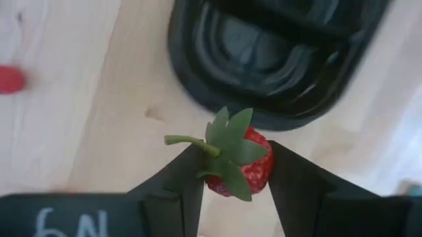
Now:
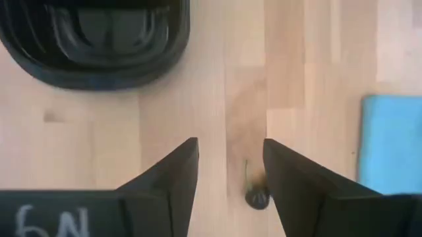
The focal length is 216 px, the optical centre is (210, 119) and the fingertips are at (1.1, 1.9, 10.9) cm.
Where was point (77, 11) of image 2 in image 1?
[226, 18]
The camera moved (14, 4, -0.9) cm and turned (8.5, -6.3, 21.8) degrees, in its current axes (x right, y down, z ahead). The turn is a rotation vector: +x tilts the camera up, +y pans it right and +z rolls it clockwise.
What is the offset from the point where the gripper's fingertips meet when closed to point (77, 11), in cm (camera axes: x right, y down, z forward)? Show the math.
In image 1: (226, 18)
Lens distortion: small
Without the rotation = (226, 18) rotated by (-8.5, 6.3, -21.8) degrees = (217, 51)
Shift in x = 217 − 77 = 140 px
Pixels from centre = 217 − 210 = 7 px
Depth = (focal length × move right − pixels from centre × move ahead) ÷ shift = (216 × 14 − 7 × (-0.9)) ÷ 140 = (3024 − (-6.3)) ÷ 140 = 3030.3 ÷ 140 = 21.6 cm
Right of the camera ≈ -13.5 cm
Down from the camera ≈ -10.9 cm
Offset = (right, down, depth) − fingertips = (-13.5, -10.9, 21.6) − (1.1, 1.9, 10.9) = (-14.6, -12.8, 10.7) cm
Between the fingers? no
